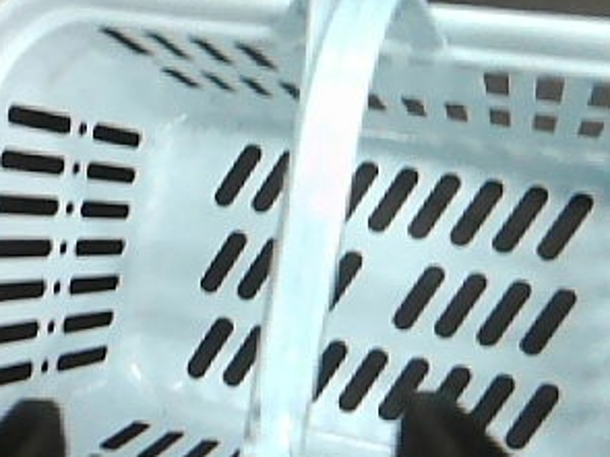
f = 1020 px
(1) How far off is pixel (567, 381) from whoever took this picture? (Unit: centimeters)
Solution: 42.3 centimeters
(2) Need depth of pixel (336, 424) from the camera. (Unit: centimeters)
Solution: 44.9 centimeters
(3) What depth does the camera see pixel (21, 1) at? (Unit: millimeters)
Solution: 319 millimeters
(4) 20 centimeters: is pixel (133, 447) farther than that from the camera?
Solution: yes
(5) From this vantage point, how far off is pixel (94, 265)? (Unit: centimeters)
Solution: 42.7 centimeters
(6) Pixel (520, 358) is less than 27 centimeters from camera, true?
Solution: no
